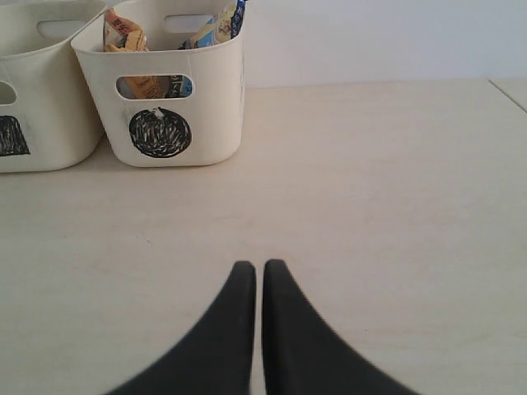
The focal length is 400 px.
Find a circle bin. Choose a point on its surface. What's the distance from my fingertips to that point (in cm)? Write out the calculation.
Where the fingertips would meet: pixel (260, 288), depth ≈ 12.0 cm
Circle bin: pixel (209, 115), depth ≈ 44.0 cm
Forward = object depth - fingertip depth = 44.0 - 12.0 = 32.0 cm
Right of the fingertips ≈ -5.6 cm
Down from the fingertips ≈ -10.2 cm
Distance = √(forward² + right² + down²) = √(32.0² + (-5.6)² + (-10.2)²) = 34.0 cm
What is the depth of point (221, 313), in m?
0.09
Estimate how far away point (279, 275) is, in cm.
10.6
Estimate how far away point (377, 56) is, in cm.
63.6
